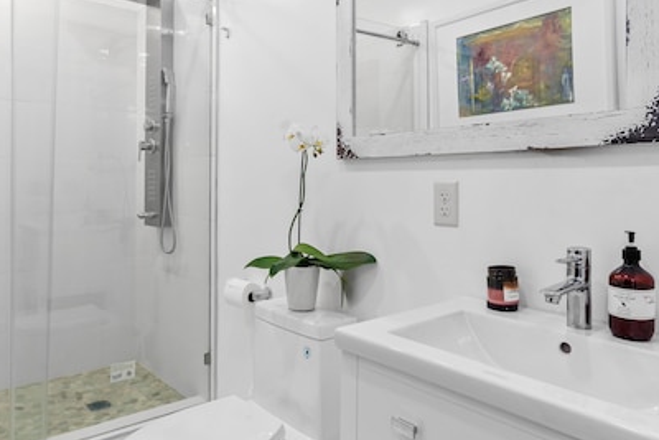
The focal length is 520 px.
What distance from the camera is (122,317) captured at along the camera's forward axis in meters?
2.32

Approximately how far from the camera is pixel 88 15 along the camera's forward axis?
7.12 ft

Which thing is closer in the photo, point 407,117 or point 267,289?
point 407,117

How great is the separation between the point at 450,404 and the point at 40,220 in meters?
1.86

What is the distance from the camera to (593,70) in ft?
3.72

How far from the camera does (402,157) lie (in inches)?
59.0

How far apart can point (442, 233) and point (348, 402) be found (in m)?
0.55

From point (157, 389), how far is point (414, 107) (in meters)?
1.75

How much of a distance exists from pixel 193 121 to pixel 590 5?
1.75m

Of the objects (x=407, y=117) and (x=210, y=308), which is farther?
(x=210, y=308)

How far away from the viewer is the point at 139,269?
2.36 meters

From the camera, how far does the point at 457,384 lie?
0.86 metres

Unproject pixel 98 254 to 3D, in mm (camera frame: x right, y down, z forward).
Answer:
(-1030, 153, 2236)

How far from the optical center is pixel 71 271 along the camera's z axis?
7.13ft

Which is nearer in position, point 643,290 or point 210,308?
point 643,290

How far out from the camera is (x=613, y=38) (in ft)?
3.60

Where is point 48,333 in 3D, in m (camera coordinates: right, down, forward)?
(-1.19, 0.48, 2.11)

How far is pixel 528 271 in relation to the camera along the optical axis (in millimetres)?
1251

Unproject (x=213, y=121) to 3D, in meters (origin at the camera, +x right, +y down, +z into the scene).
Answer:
(-0.54, -0.46, 2.36)

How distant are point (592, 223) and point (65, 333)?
203 centimetres

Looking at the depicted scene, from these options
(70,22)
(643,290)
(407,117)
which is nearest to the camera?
(643,290)

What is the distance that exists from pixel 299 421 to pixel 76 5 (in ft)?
6.22

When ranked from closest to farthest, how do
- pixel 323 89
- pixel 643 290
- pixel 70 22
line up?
1. pixel 643 290
2. pixel 323 89
3. pixel 70 22
